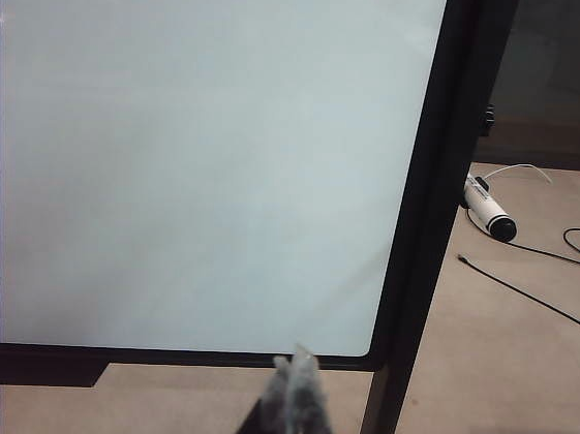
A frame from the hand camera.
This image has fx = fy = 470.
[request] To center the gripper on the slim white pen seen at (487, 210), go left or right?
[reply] The slim white pen seen at (487, 210)? right.
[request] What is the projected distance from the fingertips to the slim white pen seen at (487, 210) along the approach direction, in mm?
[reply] 178 mm more.
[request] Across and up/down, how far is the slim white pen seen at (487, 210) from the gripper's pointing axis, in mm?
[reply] Go 97 mm right and 76 mm down.
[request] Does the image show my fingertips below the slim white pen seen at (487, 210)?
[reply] Yes.
